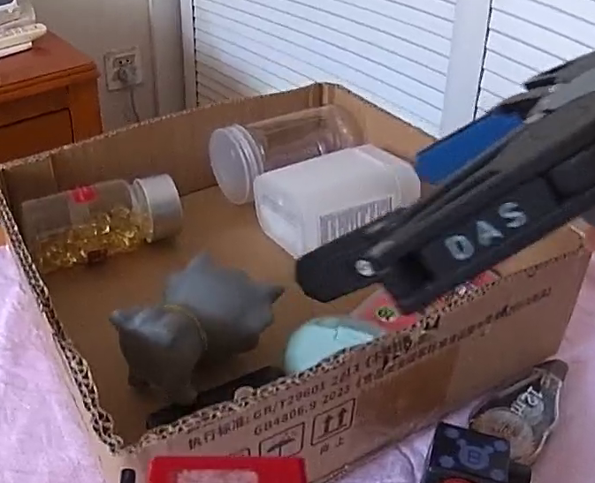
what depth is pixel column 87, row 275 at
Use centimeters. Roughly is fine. Pixel column 87, row 275 sits about 38 centimeters away.
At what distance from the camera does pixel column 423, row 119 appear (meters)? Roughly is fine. Roughly 0.90 meters.
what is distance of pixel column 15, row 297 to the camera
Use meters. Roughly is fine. Roughly 0.38 meters.
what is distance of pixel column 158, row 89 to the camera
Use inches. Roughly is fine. 57 inches from the camera.
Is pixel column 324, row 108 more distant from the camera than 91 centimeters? no
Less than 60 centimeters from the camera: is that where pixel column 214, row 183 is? yes
